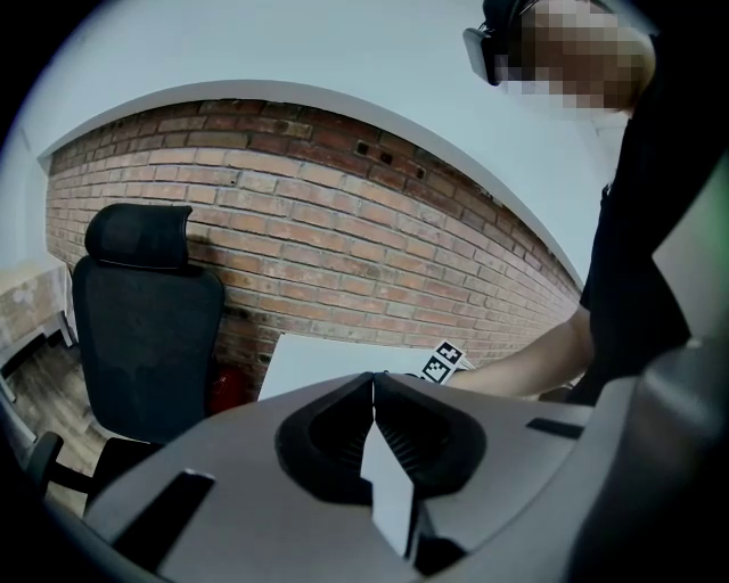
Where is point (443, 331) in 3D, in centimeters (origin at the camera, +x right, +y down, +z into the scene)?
(34.4, 18.5, 71.9)

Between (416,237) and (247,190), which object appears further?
(416,237)

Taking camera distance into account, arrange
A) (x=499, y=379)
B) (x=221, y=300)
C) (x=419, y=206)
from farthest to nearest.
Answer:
(x=419, y=206), (x=221, y=300), (x=499, y=379)

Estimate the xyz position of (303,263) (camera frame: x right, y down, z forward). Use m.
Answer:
(-0.189, -0.082, 0.495)

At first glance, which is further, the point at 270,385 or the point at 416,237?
the point at 416,237

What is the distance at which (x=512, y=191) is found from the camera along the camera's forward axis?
0.409 metres

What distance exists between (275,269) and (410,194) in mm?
479

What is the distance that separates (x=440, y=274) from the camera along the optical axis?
614mm

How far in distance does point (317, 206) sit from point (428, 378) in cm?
53.1

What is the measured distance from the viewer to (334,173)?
1.402 ft

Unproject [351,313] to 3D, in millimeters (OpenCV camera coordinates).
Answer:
(-52, 80, 586)

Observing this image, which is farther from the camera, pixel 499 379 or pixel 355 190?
pixel 355 190

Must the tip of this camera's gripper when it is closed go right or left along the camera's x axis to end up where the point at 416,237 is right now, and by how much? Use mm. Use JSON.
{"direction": "right", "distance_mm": 158}

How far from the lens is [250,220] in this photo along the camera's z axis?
417 millimetres

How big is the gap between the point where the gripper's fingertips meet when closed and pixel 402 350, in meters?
0.614

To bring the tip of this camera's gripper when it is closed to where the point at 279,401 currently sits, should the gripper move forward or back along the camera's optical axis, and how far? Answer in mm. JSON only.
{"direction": "back", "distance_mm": 41}

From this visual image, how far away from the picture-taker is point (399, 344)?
683 millimetres

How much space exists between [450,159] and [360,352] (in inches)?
27.17

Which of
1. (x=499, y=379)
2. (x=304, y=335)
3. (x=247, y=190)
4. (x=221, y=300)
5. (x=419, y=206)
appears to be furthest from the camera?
(x=304, y=335)

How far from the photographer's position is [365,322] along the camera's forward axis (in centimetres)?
61.1

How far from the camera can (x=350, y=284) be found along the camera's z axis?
550 mm

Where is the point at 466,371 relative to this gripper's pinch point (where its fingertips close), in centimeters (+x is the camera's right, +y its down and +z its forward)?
(20.8, 12.3, 21.2)

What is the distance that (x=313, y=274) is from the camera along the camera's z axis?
51.4 cm

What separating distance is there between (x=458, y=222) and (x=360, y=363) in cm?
60.2

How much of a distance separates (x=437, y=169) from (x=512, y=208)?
1.140 ft

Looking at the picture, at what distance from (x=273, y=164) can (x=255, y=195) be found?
100mm

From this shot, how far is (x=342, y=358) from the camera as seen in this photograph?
0.534m
